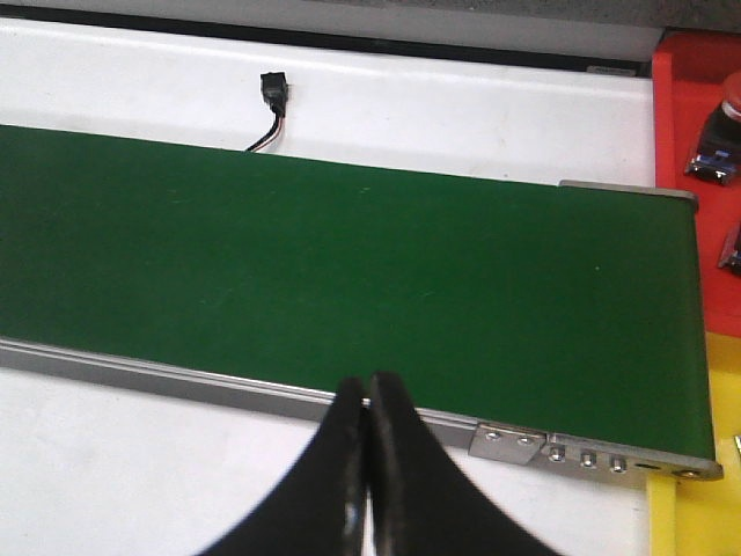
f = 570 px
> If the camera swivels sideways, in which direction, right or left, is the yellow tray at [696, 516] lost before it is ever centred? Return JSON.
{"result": "left"}
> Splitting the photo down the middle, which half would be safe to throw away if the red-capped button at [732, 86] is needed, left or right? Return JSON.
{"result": "left"}
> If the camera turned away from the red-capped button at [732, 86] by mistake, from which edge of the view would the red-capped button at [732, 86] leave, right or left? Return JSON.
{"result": "right"}
